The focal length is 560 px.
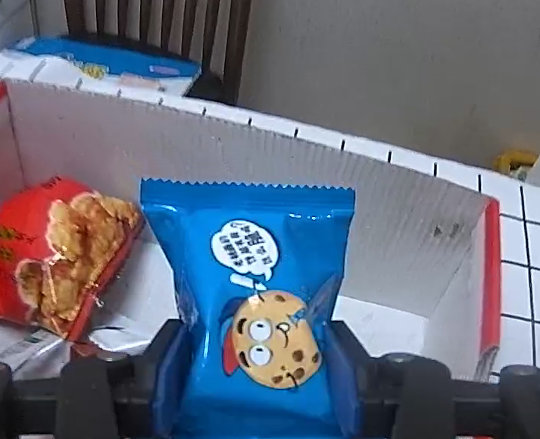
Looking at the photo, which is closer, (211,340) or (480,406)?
(480,406)

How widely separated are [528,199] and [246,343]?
0.373m

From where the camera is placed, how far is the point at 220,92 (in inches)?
41.66

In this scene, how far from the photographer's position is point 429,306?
33.5 centimetres

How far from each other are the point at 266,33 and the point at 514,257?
0.862 metres

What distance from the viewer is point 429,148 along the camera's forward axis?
1264 millimetres

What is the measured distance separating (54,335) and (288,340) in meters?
0.174

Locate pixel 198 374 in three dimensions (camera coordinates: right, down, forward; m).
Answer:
(-0.017, 0.036, 0.128)

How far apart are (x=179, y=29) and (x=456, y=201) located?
37.04 inches

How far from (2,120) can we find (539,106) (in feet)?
3.717

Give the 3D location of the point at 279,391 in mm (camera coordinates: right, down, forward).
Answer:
(2, 40, 127)

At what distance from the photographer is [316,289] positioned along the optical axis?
14.5cm

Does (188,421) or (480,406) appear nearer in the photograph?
(480,406)

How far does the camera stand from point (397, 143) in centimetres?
127.0

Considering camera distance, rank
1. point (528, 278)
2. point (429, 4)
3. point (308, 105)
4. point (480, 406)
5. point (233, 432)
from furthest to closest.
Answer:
point (308, 105)
point (429, 4)
point (528, 278)
point (233, 432)
point (480, 406)

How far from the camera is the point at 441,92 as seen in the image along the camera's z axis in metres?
1.151

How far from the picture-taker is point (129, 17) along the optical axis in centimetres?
111.1

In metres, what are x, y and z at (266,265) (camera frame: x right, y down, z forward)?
(-0.001, 0.012, 0.146)

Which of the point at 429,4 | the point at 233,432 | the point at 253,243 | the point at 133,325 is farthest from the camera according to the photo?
the point at 429,4

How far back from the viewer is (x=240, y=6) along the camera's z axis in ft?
3.094

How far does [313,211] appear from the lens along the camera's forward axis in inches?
6.39

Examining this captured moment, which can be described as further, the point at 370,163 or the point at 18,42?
the point at 18,42

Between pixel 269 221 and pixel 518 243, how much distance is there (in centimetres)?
30.7
